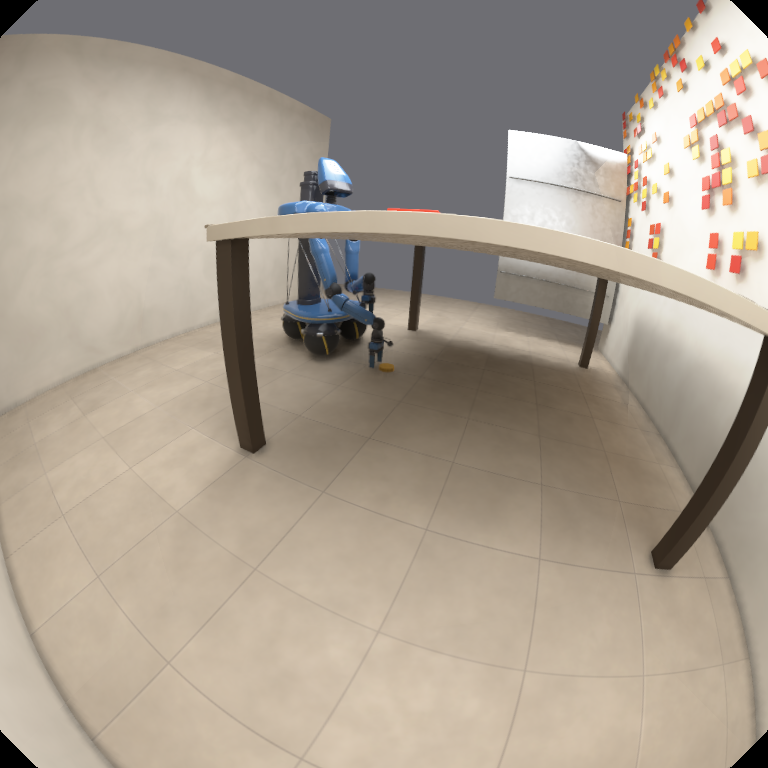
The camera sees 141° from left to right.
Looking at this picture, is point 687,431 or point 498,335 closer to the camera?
point 687,431

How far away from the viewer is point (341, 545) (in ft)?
2.307

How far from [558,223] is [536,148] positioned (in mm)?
730

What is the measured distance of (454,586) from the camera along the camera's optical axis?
604mm

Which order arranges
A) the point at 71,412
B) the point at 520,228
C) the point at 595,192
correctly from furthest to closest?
the point at 595,192 > the point at 71,412 > the point at 520,228

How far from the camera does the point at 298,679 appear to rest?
38.0 centimetres

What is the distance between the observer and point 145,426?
41.05 inches

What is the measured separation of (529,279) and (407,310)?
1.318m

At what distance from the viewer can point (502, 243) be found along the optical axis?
46.1 cm

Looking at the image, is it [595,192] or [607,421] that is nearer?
[607,421]

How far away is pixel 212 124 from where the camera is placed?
1.687 meters

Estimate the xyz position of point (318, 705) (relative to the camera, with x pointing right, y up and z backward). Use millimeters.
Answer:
(-118, -577, -336)

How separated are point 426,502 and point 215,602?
2.061 ft

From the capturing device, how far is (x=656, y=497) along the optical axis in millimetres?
809

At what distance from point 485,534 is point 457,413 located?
2.159 feet

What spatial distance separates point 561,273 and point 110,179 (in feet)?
11.866

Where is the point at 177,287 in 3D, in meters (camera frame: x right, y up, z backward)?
(-1.655, 0.773, -2.036)

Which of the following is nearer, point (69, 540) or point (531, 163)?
point (69, 540)

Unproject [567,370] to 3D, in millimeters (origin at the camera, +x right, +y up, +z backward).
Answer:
(1312, 97, -1963)

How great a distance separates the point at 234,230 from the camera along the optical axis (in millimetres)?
662

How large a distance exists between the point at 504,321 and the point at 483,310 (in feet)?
1.734

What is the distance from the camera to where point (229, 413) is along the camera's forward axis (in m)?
1.209

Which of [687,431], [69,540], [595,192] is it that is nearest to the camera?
[69,540]
